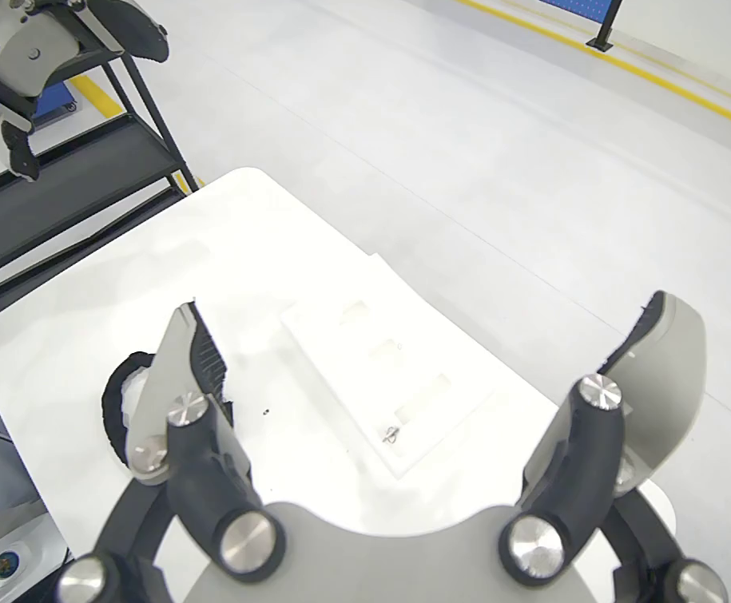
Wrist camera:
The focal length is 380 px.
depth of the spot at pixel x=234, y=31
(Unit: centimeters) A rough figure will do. That's 221 cm.
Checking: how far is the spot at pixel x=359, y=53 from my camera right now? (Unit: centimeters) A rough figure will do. Estimated at 210 cm.
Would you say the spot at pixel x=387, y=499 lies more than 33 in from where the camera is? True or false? False.
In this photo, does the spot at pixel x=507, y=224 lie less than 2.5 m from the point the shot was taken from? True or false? True.
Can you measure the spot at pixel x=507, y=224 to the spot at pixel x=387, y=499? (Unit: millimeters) Around 1243 mm, point to point.
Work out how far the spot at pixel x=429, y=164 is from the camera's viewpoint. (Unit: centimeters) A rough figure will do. It's 165 cm away.
